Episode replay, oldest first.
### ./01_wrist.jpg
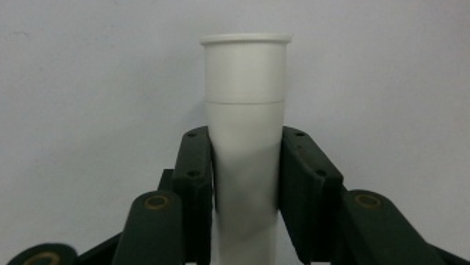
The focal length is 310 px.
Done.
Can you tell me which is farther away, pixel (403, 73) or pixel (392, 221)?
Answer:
pixel (403, 73)
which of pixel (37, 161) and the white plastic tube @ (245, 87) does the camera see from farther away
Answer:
pixel (37, 161)
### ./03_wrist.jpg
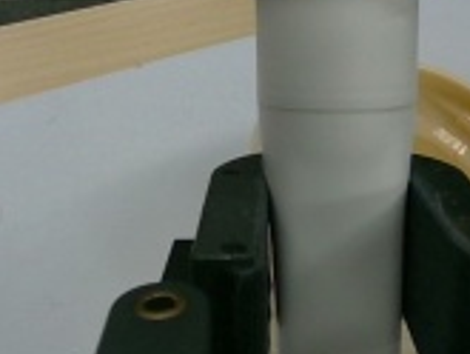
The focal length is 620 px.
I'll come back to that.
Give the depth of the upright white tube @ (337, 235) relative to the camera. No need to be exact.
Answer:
83 millimetres
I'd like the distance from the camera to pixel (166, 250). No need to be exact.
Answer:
285 millimetres
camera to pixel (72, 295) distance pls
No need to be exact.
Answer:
264 millimetres
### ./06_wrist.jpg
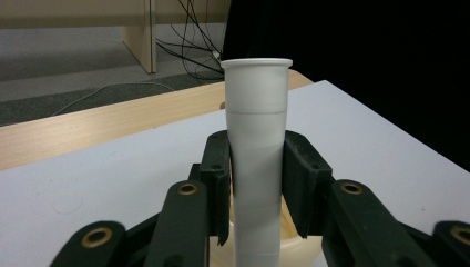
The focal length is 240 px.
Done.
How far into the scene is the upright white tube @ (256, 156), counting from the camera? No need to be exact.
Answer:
84 millimetres
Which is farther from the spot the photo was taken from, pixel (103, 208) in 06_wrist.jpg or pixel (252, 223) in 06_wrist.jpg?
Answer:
pixel (103, 208) in 06_wrist.jpg
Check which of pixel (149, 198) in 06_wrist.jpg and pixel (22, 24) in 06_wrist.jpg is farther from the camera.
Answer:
pixel (22, 24) in 06_wrist.jpg
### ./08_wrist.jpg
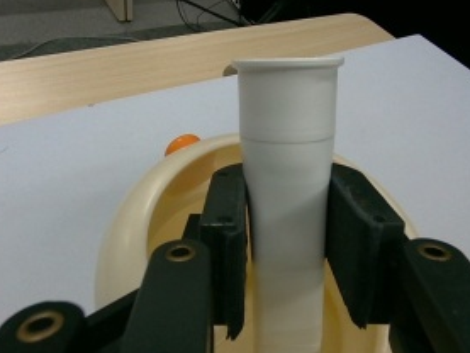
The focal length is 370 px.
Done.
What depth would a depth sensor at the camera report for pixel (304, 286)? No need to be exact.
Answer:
91 millimetres
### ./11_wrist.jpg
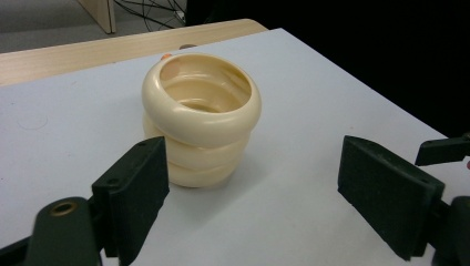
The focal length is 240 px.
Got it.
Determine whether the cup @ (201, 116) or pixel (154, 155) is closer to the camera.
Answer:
pixel (154, 155)
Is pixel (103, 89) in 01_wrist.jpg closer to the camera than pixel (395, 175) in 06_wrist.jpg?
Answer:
yes
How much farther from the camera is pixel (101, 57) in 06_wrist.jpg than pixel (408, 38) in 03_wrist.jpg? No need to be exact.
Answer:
1733 millimetres
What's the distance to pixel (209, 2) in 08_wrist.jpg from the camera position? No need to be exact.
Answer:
1890 millimetres
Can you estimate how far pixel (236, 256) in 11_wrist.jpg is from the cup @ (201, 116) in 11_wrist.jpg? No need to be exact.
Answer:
131 millimetres
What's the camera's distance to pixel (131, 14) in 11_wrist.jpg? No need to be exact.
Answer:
1863 millimetres
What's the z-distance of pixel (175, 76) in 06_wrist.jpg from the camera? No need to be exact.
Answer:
1810 millimetres
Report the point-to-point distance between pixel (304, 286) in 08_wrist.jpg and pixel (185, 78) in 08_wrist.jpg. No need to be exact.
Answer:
290 millimetres
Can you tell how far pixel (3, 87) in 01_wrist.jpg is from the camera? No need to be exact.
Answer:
128 millimetres
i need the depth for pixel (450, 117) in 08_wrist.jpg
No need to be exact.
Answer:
343 millimetres
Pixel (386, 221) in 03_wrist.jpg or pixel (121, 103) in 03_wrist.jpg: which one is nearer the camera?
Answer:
pixel (386, 221) in 03_wrist.jpg
